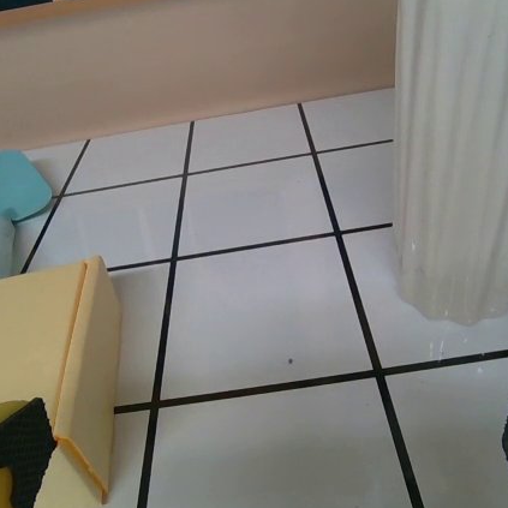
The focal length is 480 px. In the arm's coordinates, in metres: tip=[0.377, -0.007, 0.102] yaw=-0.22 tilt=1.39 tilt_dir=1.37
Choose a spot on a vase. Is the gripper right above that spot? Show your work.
Vase: pixel (495, 29)
Going straight down, the gripper lands: below the picture
Offset right in the picture ~ 0.073 m
Offset up in the picture ~ 0.095 m
Picture right, in the arm's axes = (cos(yaw), sin(yaw)) = (cos(-0.22), sin(-0.22)) = (0.976, -0.218)
Picture up, in the arm's axes = (-sin(yaw), cos(yaw)) = (0.218, 0.976)
Move = offset right * picture right + offset up * picture up = 0.073 * (0.976, -0.218) + 0.095 * (0.218, 0.976) = (0.092, 0.077) m
Target = tip + move = (0.377, -0.007) + (0.092, 0.077) = (0.469, 0.070) m
Length of the move = sqrt(0.092**2 + 0.077**2) = 0.120 m
Lined up (within 0.02 m)? 0.120 >= 0.02, so no
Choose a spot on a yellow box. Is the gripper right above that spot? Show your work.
Yellow box: pixel (30, 335)
Going straight down, the gripper lands: below the picture
Offset right in the picture ~ -0.108 m
Offset up in the picture ~ 0.081 m
Picture right, in the arm's axes = (cos(yaw), sin(yaw)) = (cos(-0.22), sin(-0.22)) = (0.976, -0.218)
Picture up, in the arm's axes = (-sin(yaw), cos(yaw)) = (0.218, 0.976)
Move = offset right * picture right + offset up * picture up = -0.108 * (0.976, -0.218) + 0.081 * (0.218, 0.976) = (-0.088, 0.103) m
Target = tip + move = (0.377, -0.007) + (-0.088, 0.103) = (0.289, 0.096) m
Length of the move = sqrt((-0.088)**2 + 0.103**2) = 0.135 m
Lined up (within 0.02 m)? 0.135 >= 0.02, so no
